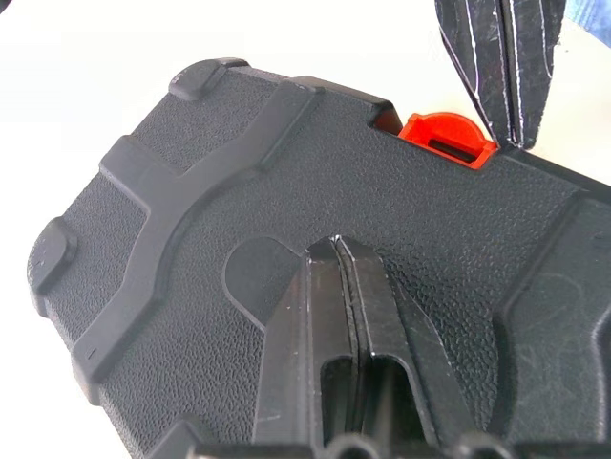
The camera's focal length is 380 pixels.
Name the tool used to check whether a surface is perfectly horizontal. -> A spirit level
Is point (116, 219) nearer the camera than the small orange latch at pixel (445, 140), or is it the reverse? -> The small orange latch at pixel (445, 140).
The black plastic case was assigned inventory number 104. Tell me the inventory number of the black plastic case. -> Inventory number 104
Where along the depth axis is point (155, 220), counting from the camera? In millimetres, please. No need to be exact. -> 143mm.
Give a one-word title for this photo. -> Case
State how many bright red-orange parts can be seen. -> Just one
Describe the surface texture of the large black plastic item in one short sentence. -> It has a pebbled, leather-like grain with smoother raised ribs.
